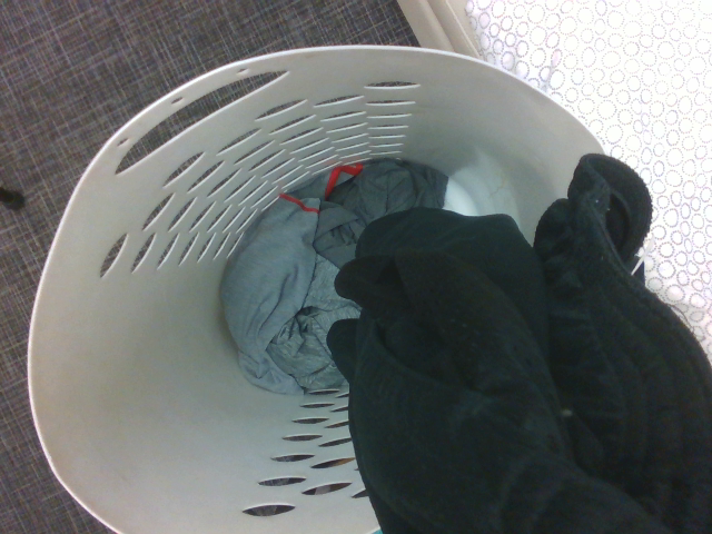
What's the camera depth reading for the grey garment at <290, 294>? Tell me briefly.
The grey garment at <290, 294> sits about 940 mm away.
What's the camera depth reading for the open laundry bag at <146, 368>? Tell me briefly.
The open laundry bag at <146, 368> sits about 722 mm away.
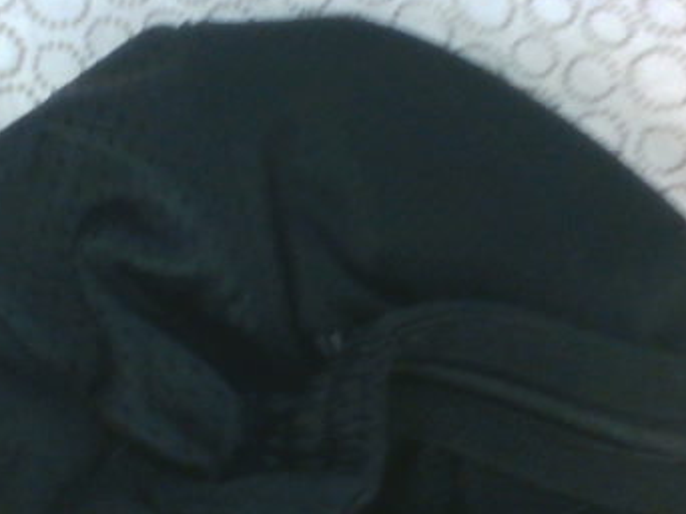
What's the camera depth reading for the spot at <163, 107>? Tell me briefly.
The spot at <163, 107> sits about 280 mm away.
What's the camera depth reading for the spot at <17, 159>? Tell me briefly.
The spot at <17, 159> sits about 272 mm away.
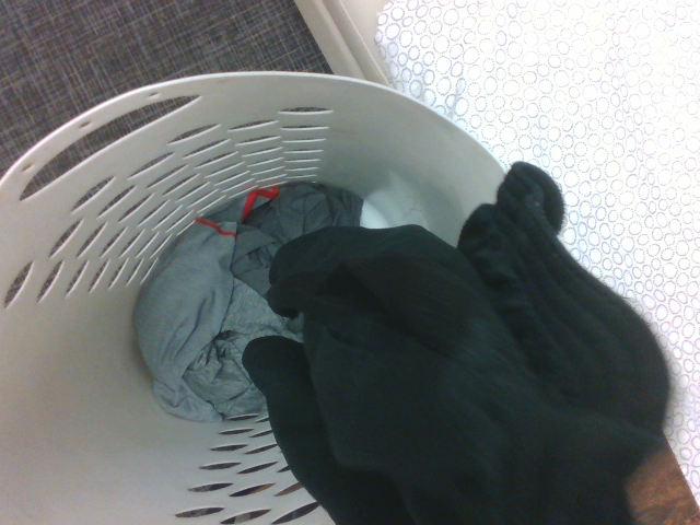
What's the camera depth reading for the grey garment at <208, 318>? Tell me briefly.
The grey garment at <208, 318> sits about 920 mm away.
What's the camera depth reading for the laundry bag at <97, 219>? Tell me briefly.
The laundry bag at <97, 219> sits about 623 mm away.
